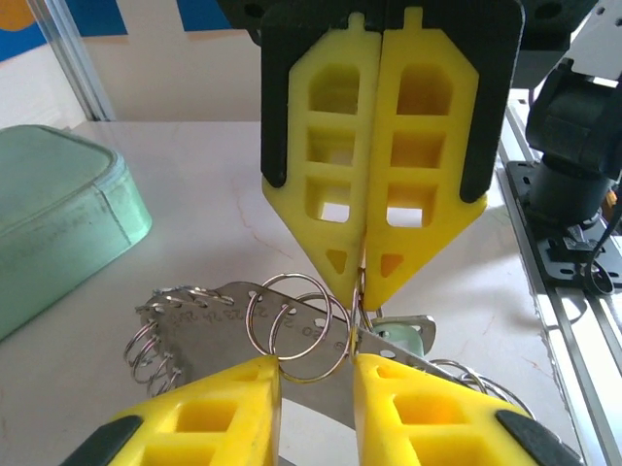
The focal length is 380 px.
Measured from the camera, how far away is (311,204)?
0.295 ft

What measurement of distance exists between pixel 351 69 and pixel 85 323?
361 mm

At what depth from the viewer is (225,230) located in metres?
0.43

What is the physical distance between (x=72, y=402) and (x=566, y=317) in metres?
0.40

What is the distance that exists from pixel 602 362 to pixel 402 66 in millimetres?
307

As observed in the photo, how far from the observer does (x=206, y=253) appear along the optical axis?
0.40 meters

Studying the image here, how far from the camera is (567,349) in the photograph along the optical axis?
0.940ft

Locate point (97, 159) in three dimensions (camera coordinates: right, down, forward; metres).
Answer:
(-0.223, -0.076, 0.396)

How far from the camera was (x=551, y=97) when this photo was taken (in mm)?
315

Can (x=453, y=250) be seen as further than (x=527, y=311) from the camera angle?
Yes

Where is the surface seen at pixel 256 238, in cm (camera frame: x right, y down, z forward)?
(-6.0, 0.6, 41.5)

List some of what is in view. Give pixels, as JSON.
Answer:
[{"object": "flat metal tag", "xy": [194, 325]}]

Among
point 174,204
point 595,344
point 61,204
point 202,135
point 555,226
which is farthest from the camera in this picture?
point 202,135

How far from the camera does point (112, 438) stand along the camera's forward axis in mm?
60

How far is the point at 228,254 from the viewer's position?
400 millimetres

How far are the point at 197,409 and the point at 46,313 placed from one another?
37.0cm

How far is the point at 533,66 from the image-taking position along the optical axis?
0.373 ft

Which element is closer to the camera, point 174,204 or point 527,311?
point 527,311
